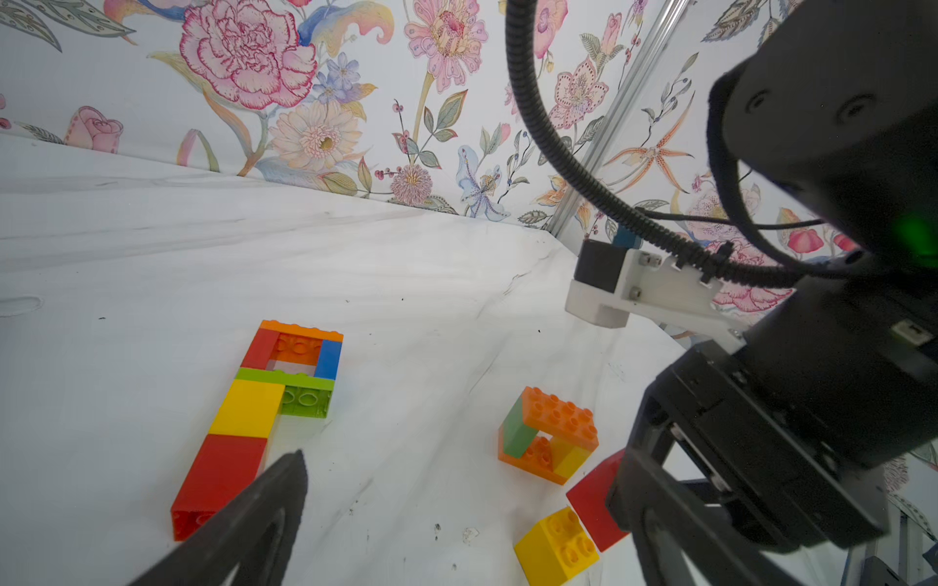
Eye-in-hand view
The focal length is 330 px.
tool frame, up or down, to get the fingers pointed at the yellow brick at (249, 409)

Go down.

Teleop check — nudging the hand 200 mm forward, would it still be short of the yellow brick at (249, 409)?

No

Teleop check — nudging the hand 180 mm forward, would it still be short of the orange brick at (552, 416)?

No

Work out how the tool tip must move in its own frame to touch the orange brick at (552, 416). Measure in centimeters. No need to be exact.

Move the gripper 7 cm right, 12 cm down and 13 cm forward.

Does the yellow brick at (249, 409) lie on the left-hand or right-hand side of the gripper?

Should be left.

